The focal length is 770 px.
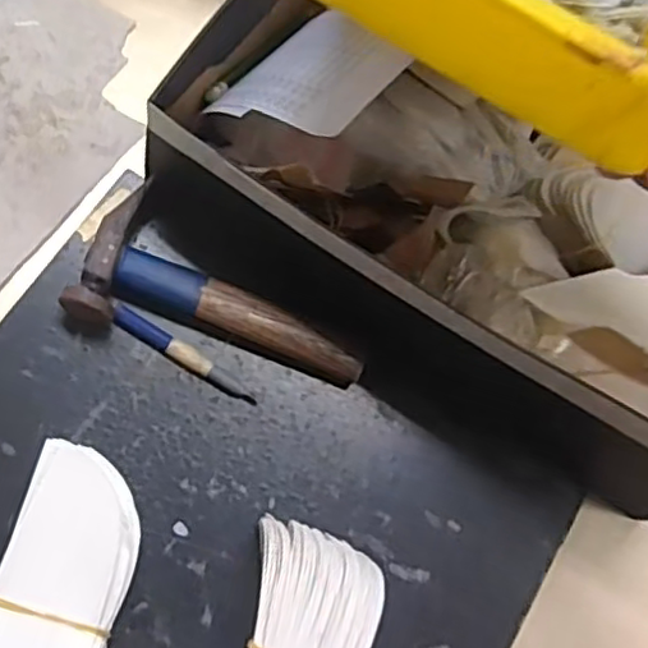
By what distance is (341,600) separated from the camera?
357mm

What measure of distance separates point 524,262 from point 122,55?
0.287 meters

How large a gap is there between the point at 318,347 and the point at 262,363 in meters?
0.033

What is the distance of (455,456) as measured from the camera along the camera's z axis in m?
0.434

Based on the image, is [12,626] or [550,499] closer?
[12,626]

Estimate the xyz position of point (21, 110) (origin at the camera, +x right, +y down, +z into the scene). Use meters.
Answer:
(-0.199, -0.140, 0.466)

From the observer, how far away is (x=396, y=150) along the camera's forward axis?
1.361 ft

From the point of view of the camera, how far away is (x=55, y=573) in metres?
0.332

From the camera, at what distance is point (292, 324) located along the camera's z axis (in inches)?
16.21

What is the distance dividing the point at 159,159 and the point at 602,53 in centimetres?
24.3

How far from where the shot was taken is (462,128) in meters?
0.435

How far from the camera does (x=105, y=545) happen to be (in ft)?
1.107

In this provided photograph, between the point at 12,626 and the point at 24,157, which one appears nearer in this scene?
the point at 12,626

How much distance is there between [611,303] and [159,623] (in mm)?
279

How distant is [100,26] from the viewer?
491 mm

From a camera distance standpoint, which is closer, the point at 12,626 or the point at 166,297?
the point at 12,626

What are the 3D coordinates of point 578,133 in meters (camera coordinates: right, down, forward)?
(0.087, -0.069, 0.287)

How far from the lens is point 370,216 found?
0.431m

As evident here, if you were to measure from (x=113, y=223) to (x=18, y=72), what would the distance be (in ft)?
0.536

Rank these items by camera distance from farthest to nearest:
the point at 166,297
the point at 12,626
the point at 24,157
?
the point at 24,157 → the point at 166,297 → the point at 12,626

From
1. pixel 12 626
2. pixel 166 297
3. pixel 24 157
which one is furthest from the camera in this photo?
pixel 24 157

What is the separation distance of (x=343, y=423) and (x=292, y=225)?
11.5 centimetres

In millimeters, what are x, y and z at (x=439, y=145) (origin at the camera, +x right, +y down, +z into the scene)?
(60, -99, 429)
